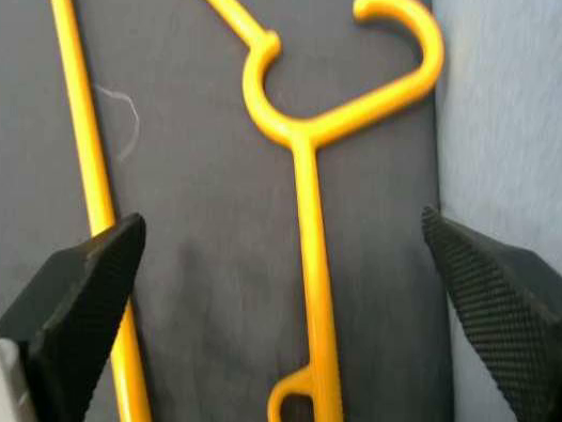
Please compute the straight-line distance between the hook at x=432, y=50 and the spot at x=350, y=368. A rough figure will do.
5 inches

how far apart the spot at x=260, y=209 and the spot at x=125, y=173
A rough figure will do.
3 inches

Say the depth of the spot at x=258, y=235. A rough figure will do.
7 inches

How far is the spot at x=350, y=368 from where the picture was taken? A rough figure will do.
7 inches

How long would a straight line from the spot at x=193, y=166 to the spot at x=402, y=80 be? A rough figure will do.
5 inches

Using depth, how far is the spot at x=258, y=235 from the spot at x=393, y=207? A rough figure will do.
3 inches

